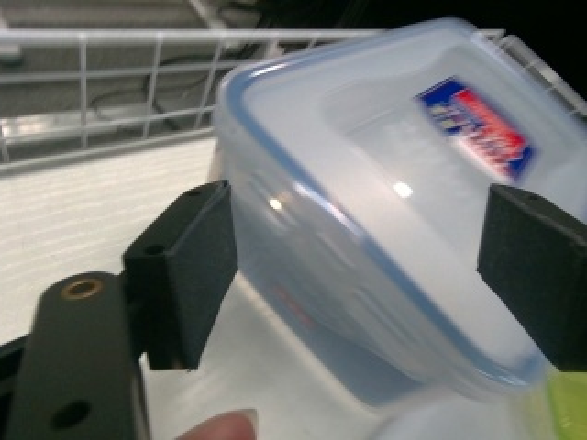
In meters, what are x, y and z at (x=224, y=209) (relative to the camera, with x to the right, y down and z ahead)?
(-0.018, -0.003, 0.106)

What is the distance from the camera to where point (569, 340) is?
3.03 inches

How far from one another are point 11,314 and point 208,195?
28.1cm

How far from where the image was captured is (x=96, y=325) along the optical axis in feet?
0.214

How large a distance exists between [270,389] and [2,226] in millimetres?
252

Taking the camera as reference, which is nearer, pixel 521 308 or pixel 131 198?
pixel 521 308

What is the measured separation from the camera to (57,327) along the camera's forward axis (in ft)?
0.213

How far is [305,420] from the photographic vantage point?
1.075 feet

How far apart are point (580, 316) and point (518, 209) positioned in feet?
0.095

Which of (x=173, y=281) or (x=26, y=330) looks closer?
(x=173, y=281)

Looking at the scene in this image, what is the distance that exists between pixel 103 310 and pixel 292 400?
0.298 meters

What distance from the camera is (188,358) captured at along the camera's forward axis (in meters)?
0.082

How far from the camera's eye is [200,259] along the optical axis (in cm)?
9.0

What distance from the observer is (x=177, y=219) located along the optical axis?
0.090 meters

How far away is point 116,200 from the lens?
39.1cm

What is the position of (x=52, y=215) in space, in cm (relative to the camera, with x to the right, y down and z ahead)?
(-20.5, -0.4, 36.1)

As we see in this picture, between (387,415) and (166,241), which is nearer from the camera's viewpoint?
(166,241)

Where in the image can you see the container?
(384, 211)
